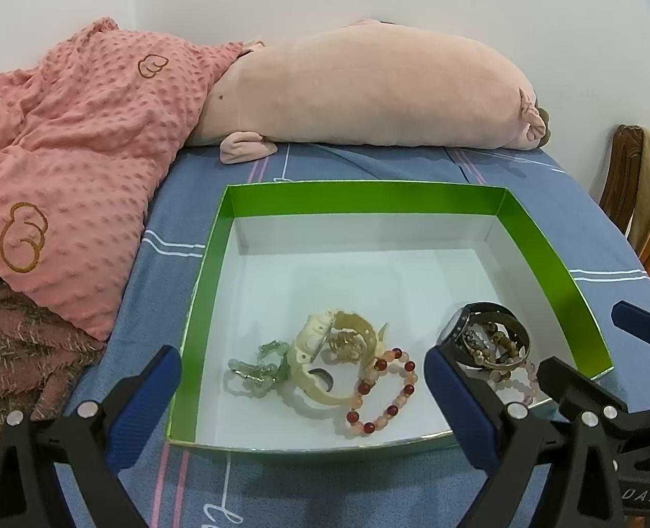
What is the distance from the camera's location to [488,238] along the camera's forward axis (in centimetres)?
30.2

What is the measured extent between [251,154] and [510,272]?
0.376m

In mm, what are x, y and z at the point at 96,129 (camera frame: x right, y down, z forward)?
(-267, -162, 250)

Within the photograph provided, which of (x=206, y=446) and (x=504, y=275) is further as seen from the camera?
(x=504, y=275)

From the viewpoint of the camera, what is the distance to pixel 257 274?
27.0 cm

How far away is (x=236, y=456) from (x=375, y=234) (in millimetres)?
227

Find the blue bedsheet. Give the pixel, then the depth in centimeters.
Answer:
[349,512], 13.8 centimeters

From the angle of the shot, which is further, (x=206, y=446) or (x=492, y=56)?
(x=492, y=56)

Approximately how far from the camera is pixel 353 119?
1.320 feet

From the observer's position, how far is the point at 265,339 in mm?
224

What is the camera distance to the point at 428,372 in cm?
10.8

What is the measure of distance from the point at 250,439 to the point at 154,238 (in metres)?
0.234

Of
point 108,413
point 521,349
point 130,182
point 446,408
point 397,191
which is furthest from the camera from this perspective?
point 130,182

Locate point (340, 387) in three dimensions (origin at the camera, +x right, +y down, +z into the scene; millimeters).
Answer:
(12, 87, 200)

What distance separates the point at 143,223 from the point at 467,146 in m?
0.524

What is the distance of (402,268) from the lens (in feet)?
0.918

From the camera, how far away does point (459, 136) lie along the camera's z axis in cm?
43.4

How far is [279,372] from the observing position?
0.649ft

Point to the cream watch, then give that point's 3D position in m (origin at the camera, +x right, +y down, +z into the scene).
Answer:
[330, 362], at (0.005, 0.073, 0.214)
